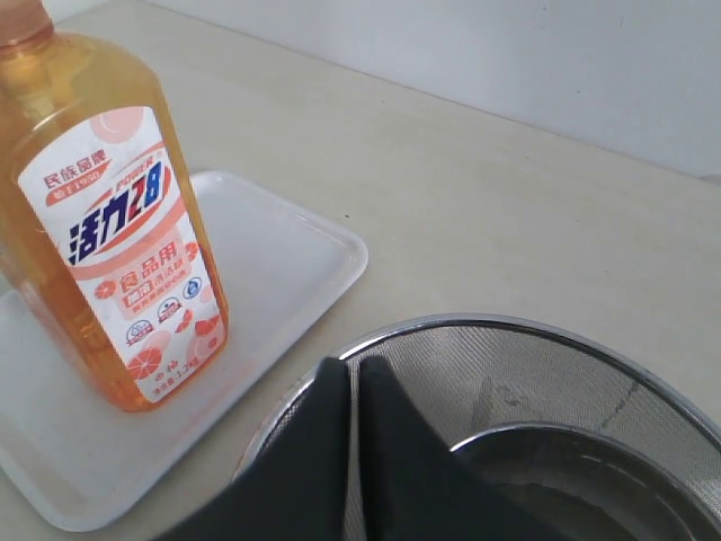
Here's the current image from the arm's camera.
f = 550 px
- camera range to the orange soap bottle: 0.244 m.
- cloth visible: False.
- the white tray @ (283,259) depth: 0.427 m.
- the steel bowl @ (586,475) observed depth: 0.253 m.
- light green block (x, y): Not visible.
